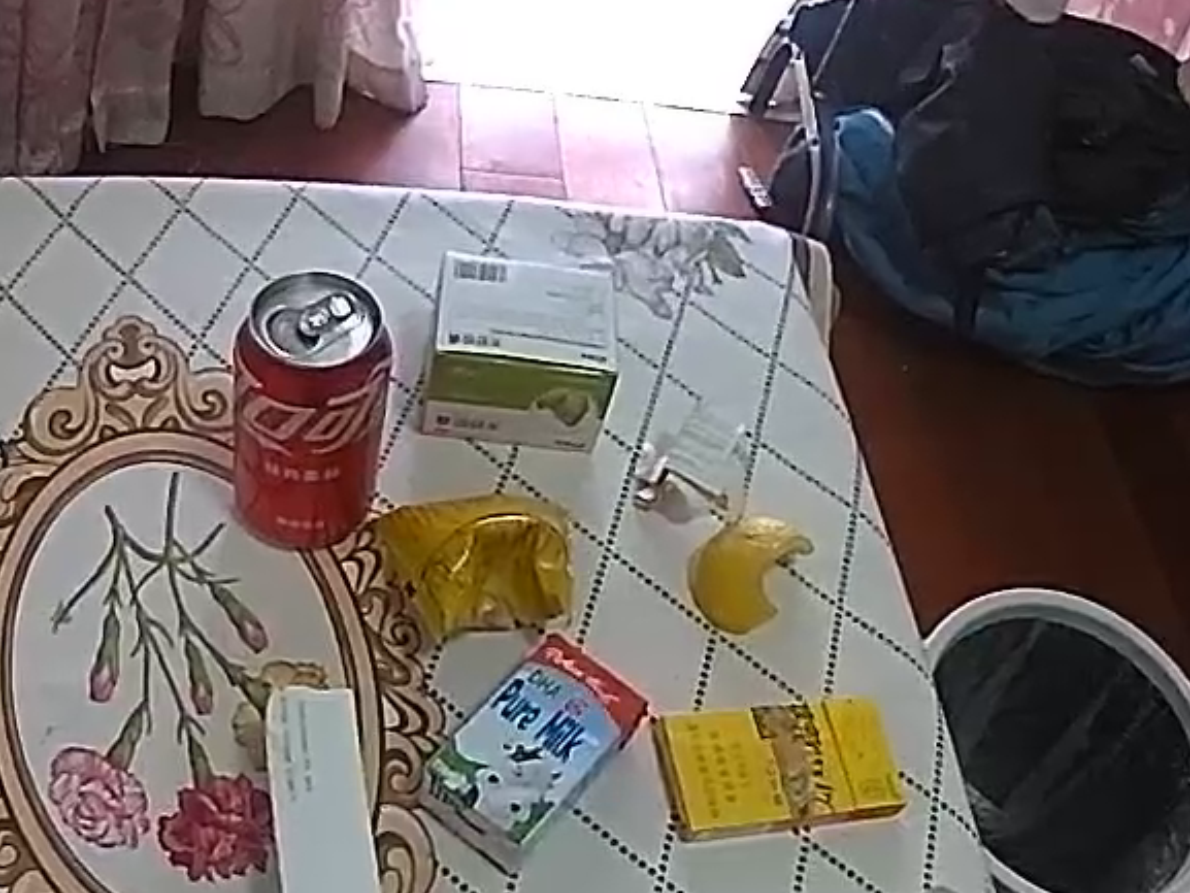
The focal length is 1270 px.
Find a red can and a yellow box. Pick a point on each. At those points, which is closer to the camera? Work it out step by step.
Red can: pixel (312, 339), depth ≈ 47.2 cm
Yellow box: pixel (735, 768), depth ≈ 54.2 cm
Compare the depths: 47.2 < 54.2
Closer: red can
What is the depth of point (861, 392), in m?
1.401
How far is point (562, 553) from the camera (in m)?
0.537
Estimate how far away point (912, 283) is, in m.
1.388
